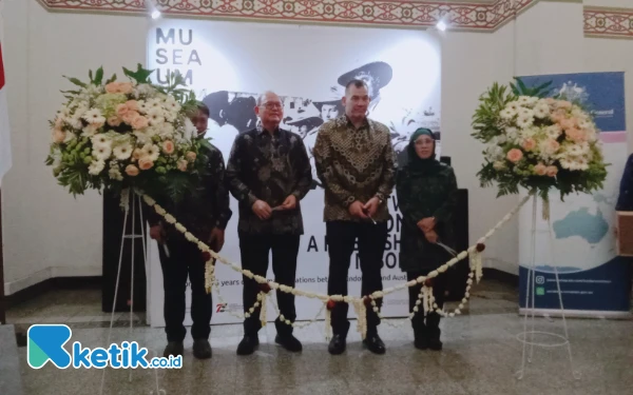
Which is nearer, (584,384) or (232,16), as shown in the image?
(584,384)

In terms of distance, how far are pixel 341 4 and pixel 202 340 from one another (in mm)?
3505

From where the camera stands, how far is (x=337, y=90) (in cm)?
382

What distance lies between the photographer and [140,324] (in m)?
3.63

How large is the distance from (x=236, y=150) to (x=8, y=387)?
1659mm

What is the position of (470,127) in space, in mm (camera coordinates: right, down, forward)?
(1619, -734, 5266)

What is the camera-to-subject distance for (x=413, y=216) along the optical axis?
3.02 m

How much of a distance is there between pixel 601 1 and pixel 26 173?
18.6 ft

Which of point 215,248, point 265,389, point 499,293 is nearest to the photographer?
point 265,389

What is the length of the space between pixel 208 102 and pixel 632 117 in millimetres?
4205

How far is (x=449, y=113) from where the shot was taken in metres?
5.27

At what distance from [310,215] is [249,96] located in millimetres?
1001

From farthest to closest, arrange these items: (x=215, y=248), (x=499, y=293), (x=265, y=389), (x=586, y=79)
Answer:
1. (x=499, y=293)
2. (x=586, y=79)
3. (x=215, y=248)
4. (x=265, y=389)

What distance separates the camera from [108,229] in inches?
154

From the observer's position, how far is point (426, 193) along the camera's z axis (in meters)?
3.04

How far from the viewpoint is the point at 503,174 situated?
2.72 meters

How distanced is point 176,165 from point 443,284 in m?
1.76

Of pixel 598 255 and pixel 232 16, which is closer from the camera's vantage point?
pixel 598 255

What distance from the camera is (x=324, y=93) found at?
382 centimetres

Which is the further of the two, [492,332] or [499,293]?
[499,293]

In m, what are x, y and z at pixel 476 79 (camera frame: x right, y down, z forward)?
(1.69, -1.25, 5.27)

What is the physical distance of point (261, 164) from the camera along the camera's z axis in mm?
3000

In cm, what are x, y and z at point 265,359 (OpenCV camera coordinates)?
(-29, 93, 287)
